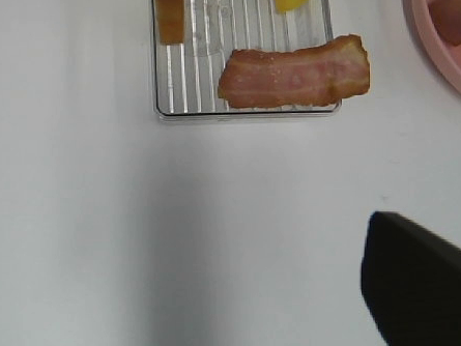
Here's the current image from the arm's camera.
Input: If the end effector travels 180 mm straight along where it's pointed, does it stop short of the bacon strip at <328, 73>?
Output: yes
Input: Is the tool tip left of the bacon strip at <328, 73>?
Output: yes
